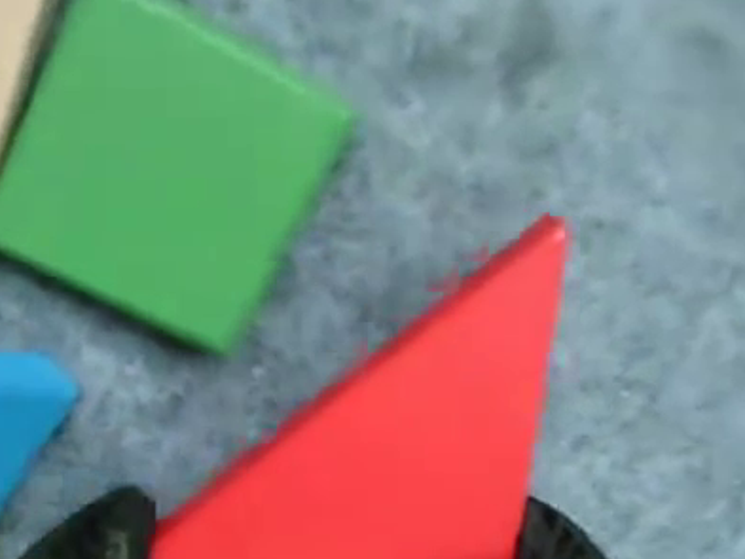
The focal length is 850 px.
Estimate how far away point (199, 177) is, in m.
0.10
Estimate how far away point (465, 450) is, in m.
0.10
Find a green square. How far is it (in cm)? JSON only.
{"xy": [173, 154], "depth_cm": 10.2}
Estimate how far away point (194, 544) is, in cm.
11.1
